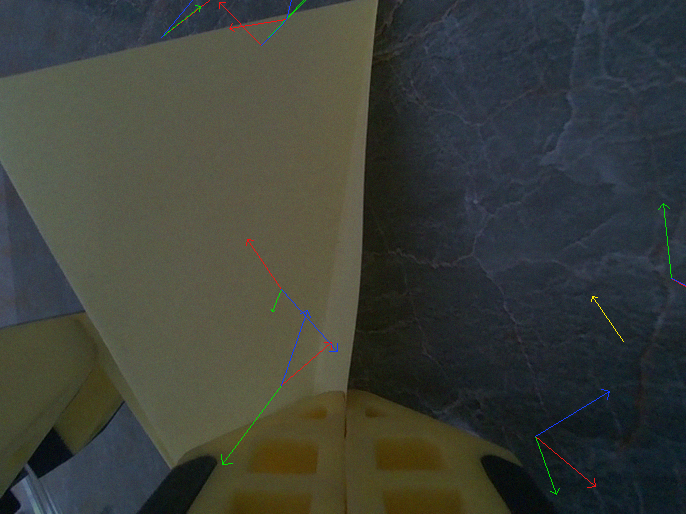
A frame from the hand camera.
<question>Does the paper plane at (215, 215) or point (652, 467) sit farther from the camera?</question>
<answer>The paper plane at (215, 215)</answer>
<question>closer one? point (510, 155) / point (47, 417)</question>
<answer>Point (510, 155)</answer>
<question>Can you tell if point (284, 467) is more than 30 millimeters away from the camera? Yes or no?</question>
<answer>Yes</answer>
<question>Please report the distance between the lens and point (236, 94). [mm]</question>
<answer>~115 millimeters</answer>
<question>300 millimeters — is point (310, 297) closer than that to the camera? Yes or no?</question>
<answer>Yes</answer>
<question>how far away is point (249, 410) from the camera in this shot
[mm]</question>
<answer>~122 millimeters</answer>
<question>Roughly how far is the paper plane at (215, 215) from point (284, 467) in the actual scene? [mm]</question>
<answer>~73 millimeters</answer>
